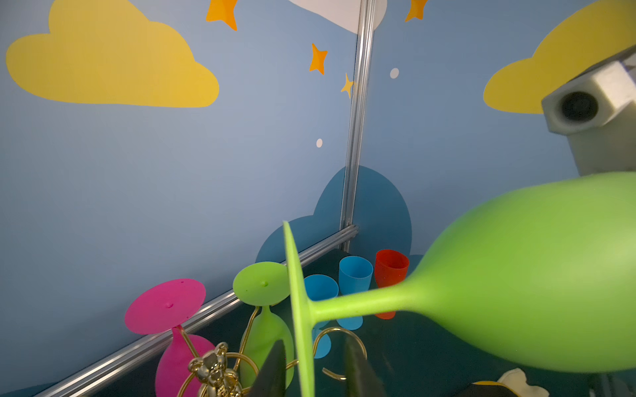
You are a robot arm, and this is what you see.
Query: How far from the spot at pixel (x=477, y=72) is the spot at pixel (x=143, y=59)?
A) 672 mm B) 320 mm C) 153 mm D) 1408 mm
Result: A)
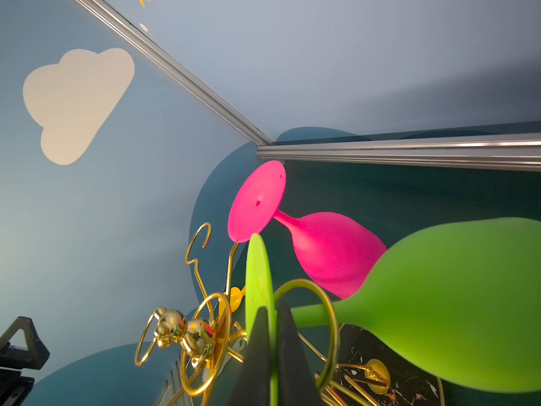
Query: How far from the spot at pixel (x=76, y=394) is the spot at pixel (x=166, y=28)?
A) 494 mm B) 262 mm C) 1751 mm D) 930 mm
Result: D)
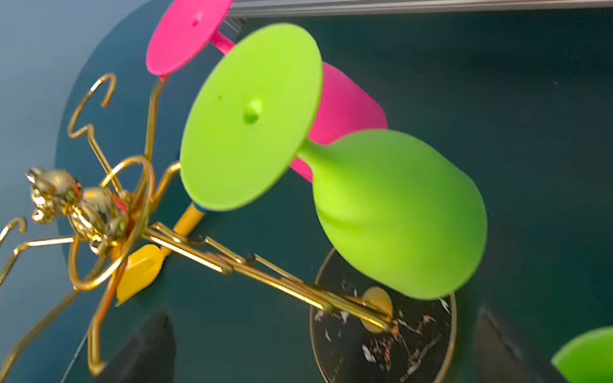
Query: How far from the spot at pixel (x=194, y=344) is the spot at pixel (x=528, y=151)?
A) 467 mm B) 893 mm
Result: A)
